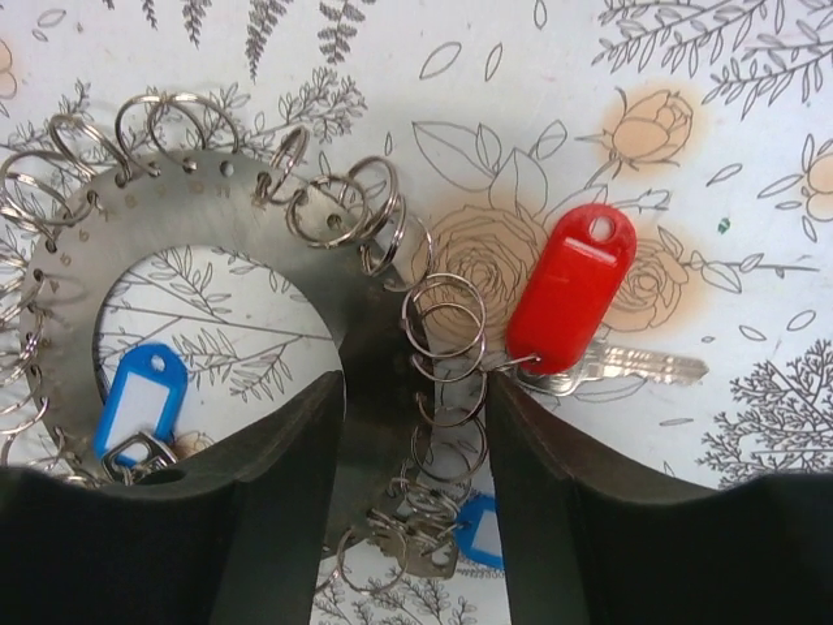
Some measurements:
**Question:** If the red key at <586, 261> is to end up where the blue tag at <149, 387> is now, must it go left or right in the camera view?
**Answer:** left

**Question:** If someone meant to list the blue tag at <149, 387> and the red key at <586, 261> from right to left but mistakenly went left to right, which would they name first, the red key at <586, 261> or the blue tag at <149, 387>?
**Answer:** the blue tag

